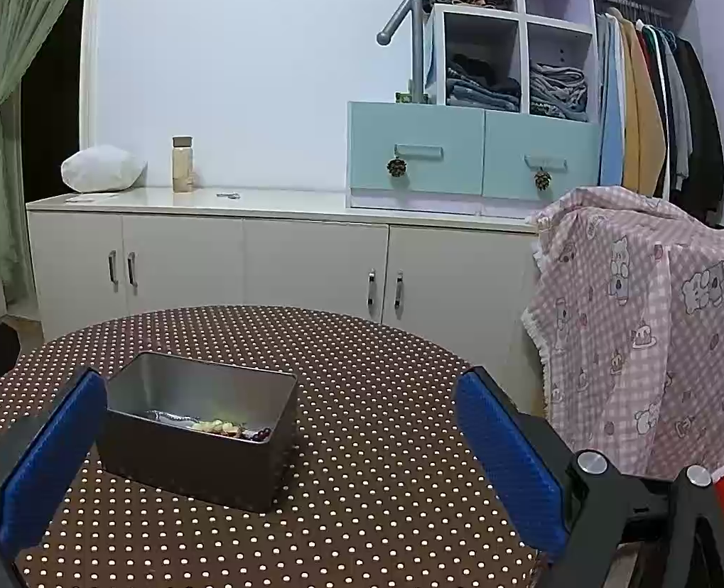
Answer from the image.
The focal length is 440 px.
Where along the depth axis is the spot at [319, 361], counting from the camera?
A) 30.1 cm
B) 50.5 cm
B
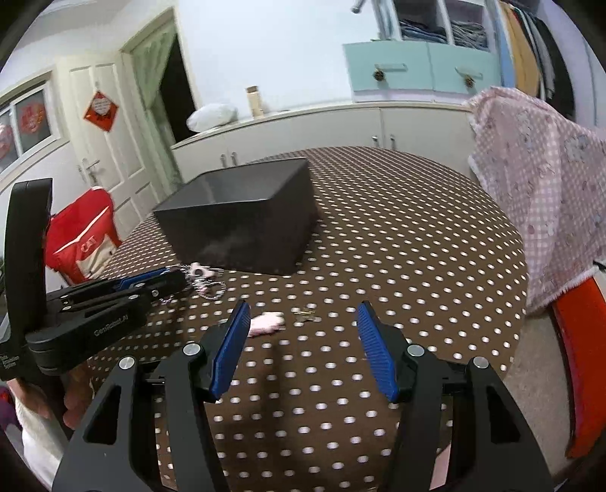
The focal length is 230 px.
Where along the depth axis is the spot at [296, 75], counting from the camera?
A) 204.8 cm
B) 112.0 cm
B
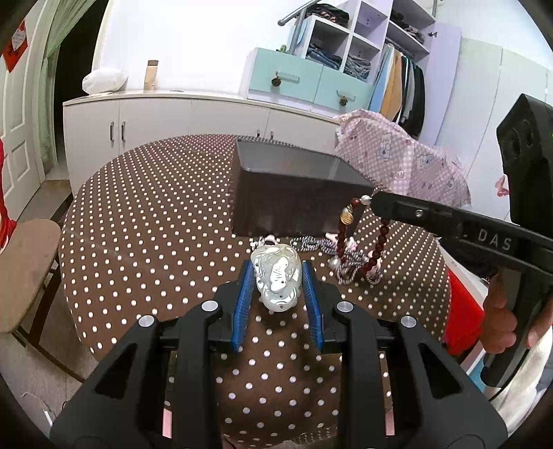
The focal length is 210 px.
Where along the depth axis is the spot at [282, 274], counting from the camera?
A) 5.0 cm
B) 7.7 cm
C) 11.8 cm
C
